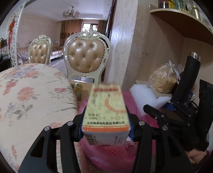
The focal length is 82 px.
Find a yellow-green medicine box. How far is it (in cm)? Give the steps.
Pixel: (105, 110)
Edge pixels: (84, 114), (128, 114)
Apparent size = 128 - 84 = 44 px
True size ≈ 4.9 cm
Depth = focal length * true size / apparent size = 82 * 4.9 / 44 = 9.1 cm
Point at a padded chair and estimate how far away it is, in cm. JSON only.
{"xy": [85, 58], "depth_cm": 80.5}
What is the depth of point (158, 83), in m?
0.299
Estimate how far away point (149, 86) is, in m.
0.333
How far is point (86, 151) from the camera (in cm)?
11.7
